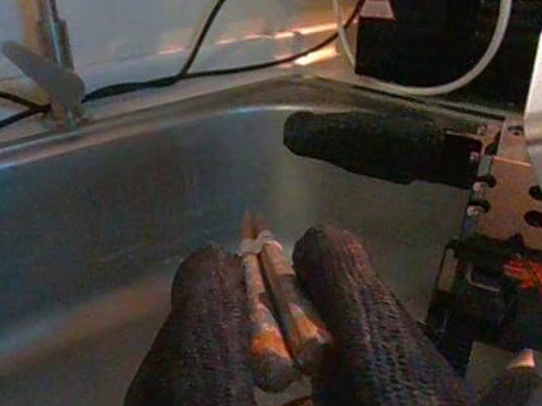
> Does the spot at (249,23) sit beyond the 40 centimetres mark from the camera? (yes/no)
yes
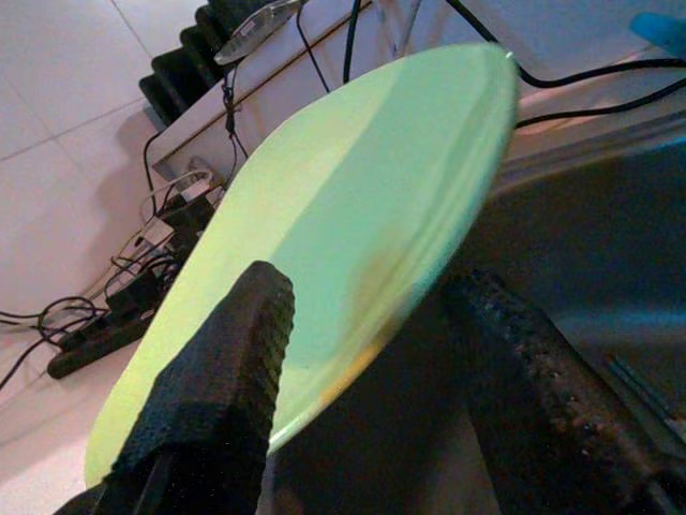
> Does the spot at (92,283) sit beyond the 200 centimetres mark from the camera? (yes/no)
no
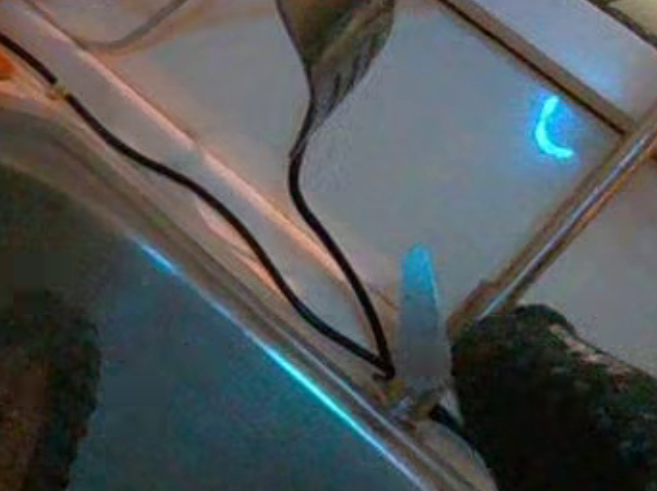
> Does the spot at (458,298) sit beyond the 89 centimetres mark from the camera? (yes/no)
no
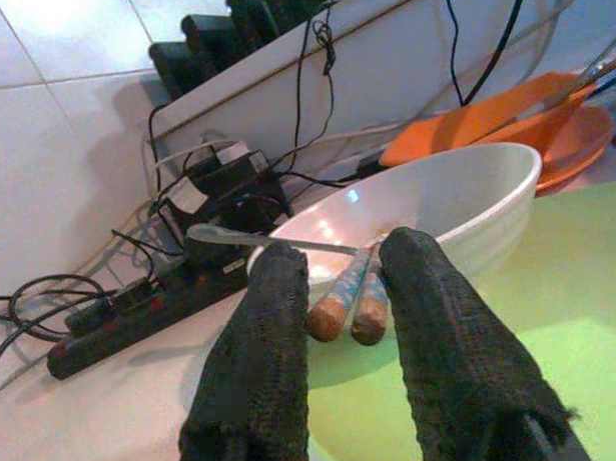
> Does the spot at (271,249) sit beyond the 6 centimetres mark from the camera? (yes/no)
yes
